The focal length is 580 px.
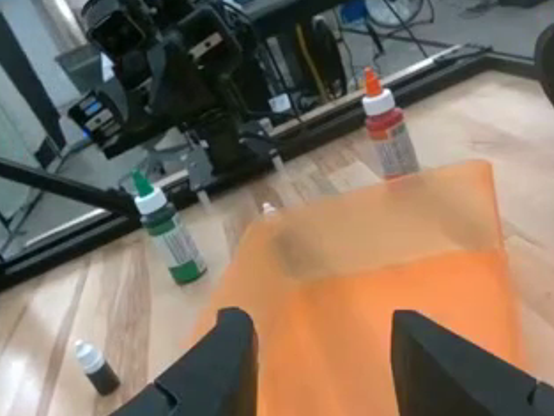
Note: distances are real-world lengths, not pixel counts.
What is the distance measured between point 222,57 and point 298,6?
0.86 metres

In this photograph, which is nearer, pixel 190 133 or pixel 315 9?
pixel 190 133

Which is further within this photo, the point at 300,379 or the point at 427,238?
the point at 427,238

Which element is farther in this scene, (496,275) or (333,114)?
(333,114)

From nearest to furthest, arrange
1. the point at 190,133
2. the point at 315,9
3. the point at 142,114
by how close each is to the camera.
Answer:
the point at 142,114 < the point at 190,133 < the point at 315,9

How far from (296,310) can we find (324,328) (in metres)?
0.04

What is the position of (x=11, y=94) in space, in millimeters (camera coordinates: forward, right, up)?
(5039, -2327, 989)

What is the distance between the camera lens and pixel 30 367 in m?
0.54

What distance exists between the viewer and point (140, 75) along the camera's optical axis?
58.9 cm

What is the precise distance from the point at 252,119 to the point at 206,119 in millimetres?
145

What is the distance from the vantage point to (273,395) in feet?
1.23

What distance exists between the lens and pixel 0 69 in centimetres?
494.3

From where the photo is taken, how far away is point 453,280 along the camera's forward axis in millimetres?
409

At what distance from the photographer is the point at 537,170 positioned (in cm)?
50.0

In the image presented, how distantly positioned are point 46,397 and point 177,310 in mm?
134

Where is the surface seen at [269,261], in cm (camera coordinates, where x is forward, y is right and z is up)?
(44.4, -0.6, -4.1)

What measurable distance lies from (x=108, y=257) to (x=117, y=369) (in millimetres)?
272

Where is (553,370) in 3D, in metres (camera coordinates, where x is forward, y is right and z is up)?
(0.307, 0.149, -0.088)

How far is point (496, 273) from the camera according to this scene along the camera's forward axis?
0.40 metres

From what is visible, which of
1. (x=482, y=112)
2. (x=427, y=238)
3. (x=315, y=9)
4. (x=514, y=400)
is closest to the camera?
(x=514, y=400)

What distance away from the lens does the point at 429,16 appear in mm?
5112

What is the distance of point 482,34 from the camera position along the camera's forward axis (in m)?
4.06

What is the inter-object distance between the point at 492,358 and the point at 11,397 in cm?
52.6
